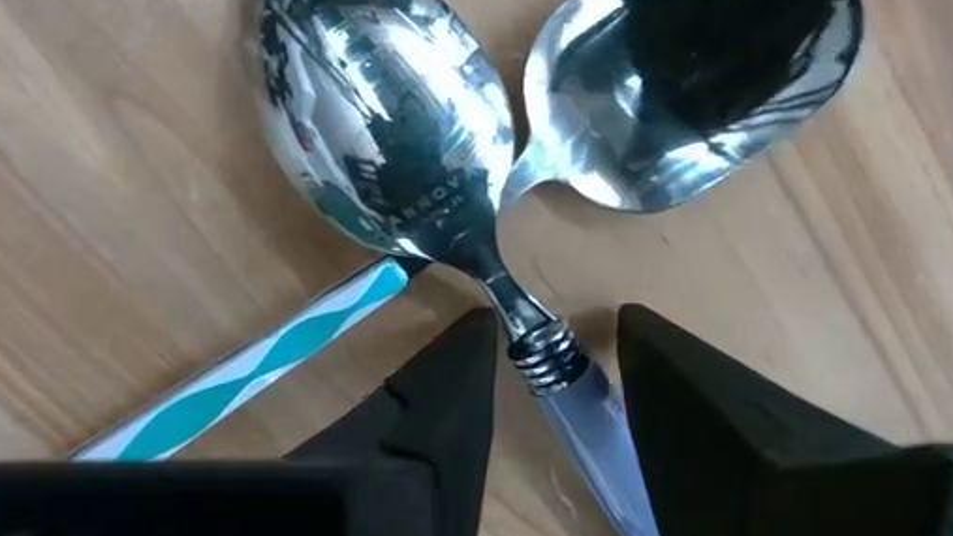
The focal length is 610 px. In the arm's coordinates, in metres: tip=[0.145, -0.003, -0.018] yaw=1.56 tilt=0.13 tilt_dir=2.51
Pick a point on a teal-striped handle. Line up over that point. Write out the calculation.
Teal-striped handle: pixel (170, 424)
Where the gripper would land: (558, 330)
Error right in the picture ~ -0.063 m
Error up in the picture ~ -0.007 m
Picture right, in the arm's axes = (cos(yaw), sin(yaw)) = (cos(1.56), sin(1.56)) = (0.011, 1.000)
Picture up, in the arm's axes = (-sin(yaw), cos(yaw)) = (-1.000, 0.011)
Move = error right * picture right + error up * picture up = -0.063 * (0.011, 1.000) + (-0.007) * (-1.000, 0.011) = (0.006, -0.063) m
New position = tip + move = (0.145, -0.003) + (0.006, -0.063) = (0.151, -0.066) m
Distance to move = sqrt(0.006**2 + (-0.063)**2) = 0.063 m
Already lined up (within 0.02 m)? 0.063 >= 0.02, so no
